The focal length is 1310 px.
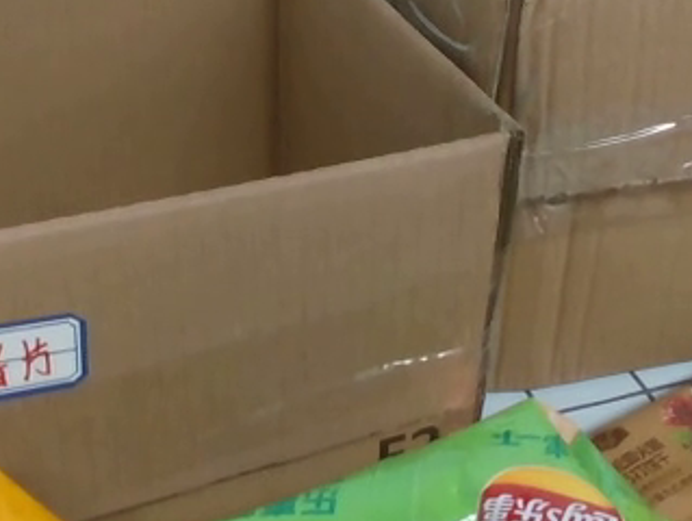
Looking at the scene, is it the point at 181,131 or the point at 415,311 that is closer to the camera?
the point at 415,311

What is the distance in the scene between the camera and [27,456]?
401 mm

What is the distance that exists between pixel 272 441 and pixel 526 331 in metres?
0.132

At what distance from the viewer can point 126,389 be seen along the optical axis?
15.86 inches

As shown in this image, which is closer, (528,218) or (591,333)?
(528,218)

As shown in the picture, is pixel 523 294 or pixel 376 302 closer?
pixel 376 302

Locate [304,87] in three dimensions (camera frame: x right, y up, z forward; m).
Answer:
(-0.018, 0.075, 0.578)

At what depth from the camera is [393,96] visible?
19.57 inches

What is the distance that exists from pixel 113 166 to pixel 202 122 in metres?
0.045

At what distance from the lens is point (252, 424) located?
436mm

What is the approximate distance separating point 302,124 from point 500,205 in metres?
0.174

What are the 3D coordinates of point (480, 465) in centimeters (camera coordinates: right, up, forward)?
(3.3, -5.0, 31.6)

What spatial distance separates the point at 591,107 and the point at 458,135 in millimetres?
51

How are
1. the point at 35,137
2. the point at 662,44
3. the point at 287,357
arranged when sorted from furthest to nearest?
1. the point at 35,137
2. the point at 662,44
3. the point at 287,357

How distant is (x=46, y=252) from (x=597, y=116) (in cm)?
20.8

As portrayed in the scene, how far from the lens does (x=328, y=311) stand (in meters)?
0.423

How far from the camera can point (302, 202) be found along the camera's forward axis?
1.297ft

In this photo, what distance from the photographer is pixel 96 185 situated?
60.2cm

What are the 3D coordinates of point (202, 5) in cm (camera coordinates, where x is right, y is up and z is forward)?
(-6.1, 10.9, 57.6)

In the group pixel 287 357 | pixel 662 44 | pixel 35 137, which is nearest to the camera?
pixel 287 357

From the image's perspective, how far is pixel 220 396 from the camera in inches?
16.59

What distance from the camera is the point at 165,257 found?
15.08 inches

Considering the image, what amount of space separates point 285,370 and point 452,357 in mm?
67
